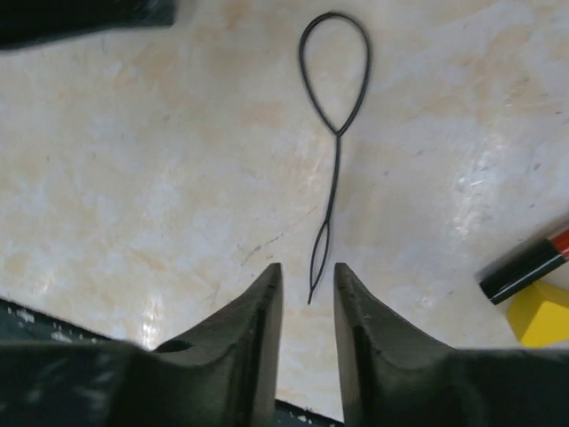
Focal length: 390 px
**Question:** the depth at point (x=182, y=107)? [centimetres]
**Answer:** around 20.4 centimetres

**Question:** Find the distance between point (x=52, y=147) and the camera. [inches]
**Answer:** around 9.1 inches

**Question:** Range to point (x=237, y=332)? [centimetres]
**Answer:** around 8.2 centimetres

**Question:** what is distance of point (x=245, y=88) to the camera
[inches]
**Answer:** around 7.6 inches

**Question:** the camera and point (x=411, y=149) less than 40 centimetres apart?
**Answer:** yes

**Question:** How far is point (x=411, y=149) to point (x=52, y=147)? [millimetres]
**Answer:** around 200 millimetres

